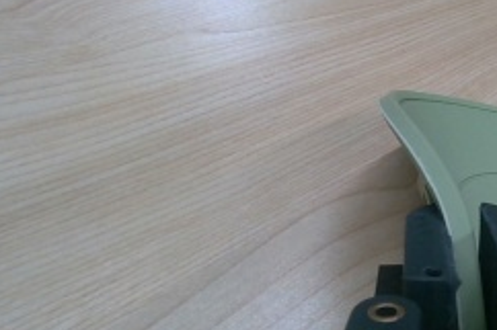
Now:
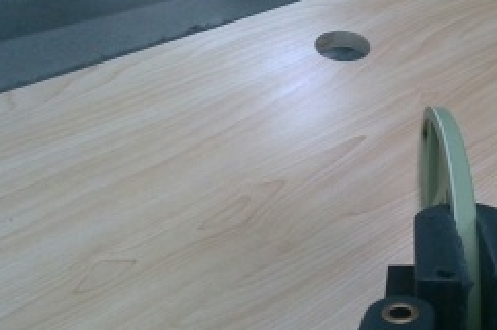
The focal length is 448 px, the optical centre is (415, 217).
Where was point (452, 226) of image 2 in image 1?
on the gripper
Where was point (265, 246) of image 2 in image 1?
[42, 49]
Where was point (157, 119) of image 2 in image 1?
out of view
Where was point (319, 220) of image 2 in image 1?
[149, 29]
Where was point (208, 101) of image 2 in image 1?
out of view
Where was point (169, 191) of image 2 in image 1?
out of view
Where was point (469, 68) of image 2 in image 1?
out of view
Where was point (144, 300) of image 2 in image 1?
out of view
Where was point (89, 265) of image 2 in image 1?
out of view
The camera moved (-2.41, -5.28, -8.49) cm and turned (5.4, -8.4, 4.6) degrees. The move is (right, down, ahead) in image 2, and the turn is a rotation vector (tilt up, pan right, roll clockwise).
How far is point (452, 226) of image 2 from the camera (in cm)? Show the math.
In image 1: it moves with the camera, so can't triangulate
Depth ≈ 9.8 cm
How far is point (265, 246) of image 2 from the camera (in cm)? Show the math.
In image 1: (42, 49)
Lens distortion: small
With the camera's turn undone = (42, 49) rotated by (-5.4, 8.4, -4.6) degrees = (140, 134)
Shift in x = 140 − 265 = -125 px
Pixels from centre = 140 − 415 = -275 px
Depth = (focal length × move right − pixels from centre × move ahead) ÷ shift = (448 × (-2.41) − (-275) × (-8.49)) ÷ (-125) = (-1079.68 − 2334.75) ÷ (-125) = -3414.43 ÷ (-125) = 27.3 cm
